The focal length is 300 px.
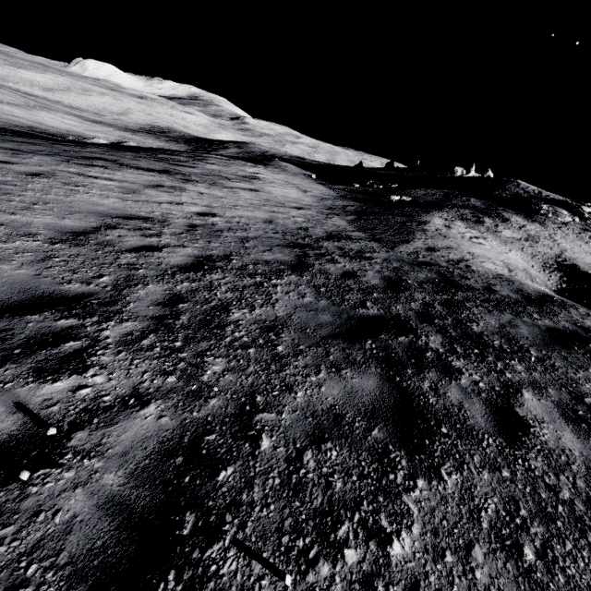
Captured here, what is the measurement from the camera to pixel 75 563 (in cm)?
146

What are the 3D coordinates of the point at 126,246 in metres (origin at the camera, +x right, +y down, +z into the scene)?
(-3.03, -0.88, 5.28)

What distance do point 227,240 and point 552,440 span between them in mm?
6468

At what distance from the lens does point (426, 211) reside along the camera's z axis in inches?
763

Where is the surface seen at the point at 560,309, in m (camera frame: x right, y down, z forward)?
(6.68, 0.36, 7.44)

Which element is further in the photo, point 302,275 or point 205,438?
point 302,275

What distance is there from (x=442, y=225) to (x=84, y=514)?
57.9 feet

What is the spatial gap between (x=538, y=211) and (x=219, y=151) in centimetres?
6140

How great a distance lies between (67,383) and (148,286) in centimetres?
195

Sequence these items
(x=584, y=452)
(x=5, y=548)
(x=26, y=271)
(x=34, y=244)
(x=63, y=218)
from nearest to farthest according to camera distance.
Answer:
1. (x=5, y=548)
2. (x=584, y=452)
3. (x=26, y=271)
4. (x=34, y=244)
5. (x=63, y=218)

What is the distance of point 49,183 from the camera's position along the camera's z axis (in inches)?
282

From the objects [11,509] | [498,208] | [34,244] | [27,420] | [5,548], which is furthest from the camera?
[498,208]

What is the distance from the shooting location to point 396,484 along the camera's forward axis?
2168mm

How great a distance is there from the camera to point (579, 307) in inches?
316

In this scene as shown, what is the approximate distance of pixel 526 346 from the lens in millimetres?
4867

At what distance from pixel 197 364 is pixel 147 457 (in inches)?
40.9

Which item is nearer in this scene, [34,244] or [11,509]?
[11,509]

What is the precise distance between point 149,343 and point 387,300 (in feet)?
13.6

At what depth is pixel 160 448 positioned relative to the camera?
6.84ft

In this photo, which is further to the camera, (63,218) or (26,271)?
(63,218)

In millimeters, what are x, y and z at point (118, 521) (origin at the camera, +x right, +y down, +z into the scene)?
(-986, 1260, 1648)

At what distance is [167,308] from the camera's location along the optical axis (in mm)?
3754

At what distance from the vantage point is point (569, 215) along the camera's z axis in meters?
26.0
